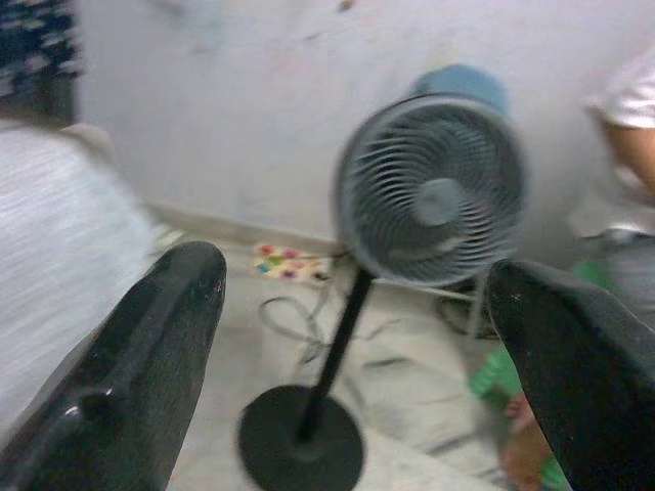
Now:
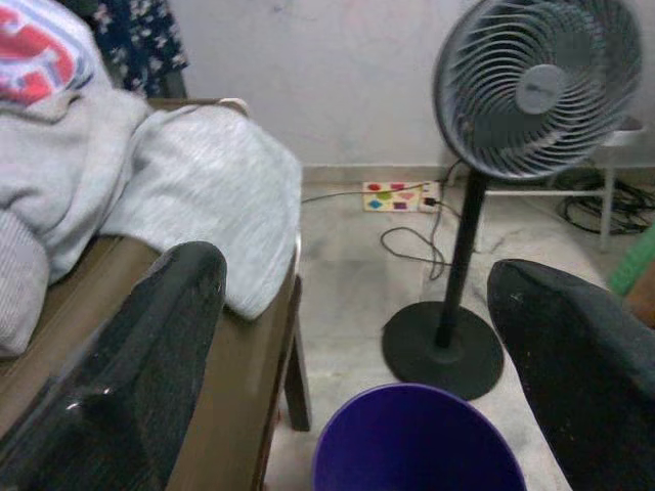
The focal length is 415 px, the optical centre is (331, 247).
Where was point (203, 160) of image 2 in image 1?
out of view
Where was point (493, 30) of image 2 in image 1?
[404, 134]
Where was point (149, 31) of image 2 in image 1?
[40, 24]
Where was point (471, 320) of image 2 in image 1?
[337, 413]
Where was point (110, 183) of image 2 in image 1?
out of view
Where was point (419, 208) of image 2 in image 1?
[308, 280]
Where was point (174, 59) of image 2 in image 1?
[63, 65]
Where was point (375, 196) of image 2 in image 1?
[265, 260]
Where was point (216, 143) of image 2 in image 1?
[22, 189]
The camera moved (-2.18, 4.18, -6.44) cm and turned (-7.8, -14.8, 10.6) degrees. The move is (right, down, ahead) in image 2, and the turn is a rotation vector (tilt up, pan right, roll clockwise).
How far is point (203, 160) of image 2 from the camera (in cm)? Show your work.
Match in image 1: out of view, so can't triangulate
Depth by eye ≈ 29.8 cm
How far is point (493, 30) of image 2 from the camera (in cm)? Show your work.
Match in image 1: (404, 134)
Lens distortion: small
Without the rotation = (404, 134) rotated by (7.8, 14.8, -10.6) degrees = (498, 35)
Disparity in x = 498 − 493 = 5 px, too small to triangulate
Depth by eye ≈ 52.6 cm
